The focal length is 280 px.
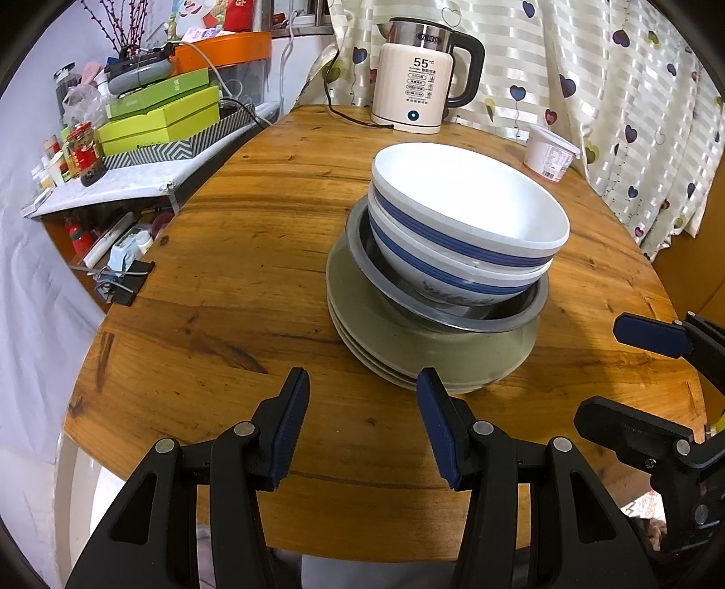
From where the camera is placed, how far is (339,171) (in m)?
0.32

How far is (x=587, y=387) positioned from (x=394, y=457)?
0.17 meters

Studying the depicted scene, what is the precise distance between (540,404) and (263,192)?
331 millimetres

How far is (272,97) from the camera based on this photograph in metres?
0.59

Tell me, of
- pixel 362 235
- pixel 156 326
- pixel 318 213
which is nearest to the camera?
pixel 362 235

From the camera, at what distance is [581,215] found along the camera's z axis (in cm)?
35.1

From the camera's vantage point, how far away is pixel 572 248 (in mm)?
281

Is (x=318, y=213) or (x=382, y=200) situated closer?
(x=382, y=200)

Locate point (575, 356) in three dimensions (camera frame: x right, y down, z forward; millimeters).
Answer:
(186, 46, 185)

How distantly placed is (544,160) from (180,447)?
2.003ft

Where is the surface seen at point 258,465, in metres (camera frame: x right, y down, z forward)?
(-0.029, 0.046, 0.066)

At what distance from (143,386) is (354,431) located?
0.15 m

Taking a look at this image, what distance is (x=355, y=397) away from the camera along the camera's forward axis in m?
0.16

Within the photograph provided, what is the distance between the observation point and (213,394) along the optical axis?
0.15 meters

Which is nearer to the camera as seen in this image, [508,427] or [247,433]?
[247,433]

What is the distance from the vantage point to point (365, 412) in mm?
154

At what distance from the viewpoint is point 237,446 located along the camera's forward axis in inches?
2.67
